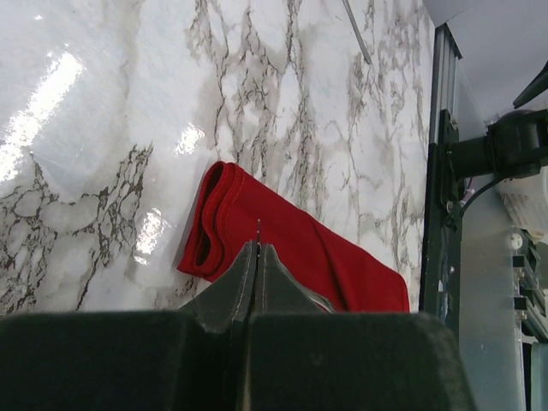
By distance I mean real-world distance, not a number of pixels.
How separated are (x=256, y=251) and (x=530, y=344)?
1.13 m

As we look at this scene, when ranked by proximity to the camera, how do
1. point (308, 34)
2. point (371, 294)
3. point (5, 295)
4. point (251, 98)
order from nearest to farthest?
1. point (5, 295)
2. point (251, 98)
3. point (371, 294)
4. point (308, 34)

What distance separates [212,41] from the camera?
9.20 inches

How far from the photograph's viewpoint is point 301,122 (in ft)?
0.97

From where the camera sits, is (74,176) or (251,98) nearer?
(74,176)

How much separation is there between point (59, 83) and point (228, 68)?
0.11 metres

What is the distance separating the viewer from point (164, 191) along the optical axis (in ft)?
0.64

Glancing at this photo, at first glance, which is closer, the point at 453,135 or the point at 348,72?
the point at 348,72

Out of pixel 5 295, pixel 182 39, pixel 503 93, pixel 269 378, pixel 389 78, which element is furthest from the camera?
pixel 503 93

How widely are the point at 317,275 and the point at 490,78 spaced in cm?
74.7

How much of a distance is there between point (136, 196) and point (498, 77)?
2.790 feet

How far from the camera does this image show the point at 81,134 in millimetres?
165

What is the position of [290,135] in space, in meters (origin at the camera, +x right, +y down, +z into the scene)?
(0.012, -0.062, 0.282)

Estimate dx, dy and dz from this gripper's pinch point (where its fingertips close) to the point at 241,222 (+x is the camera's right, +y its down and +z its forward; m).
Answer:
(-0.016, -0.011, 0.065)

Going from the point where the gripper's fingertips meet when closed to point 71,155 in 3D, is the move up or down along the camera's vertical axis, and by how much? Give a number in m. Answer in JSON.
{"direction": "up", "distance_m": 0.045}

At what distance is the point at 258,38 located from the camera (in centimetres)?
26.9

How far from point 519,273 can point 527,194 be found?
0.738 ft

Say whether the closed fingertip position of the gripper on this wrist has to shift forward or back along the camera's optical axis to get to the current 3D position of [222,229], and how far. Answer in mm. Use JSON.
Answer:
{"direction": "forward", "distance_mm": 48}

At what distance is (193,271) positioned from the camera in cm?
19.1

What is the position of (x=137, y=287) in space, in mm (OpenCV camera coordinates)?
(-73, 41, 175)

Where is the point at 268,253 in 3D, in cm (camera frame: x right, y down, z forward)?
(-0.3, 1.6, 12.5)

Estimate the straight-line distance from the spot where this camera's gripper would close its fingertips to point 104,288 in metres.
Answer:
0.08

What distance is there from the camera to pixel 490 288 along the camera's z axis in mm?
668

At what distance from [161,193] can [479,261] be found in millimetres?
646

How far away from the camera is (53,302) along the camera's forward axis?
0.15 m

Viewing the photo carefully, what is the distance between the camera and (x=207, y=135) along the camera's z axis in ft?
0.72

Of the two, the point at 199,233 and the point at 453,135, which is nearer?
the point at 199,233
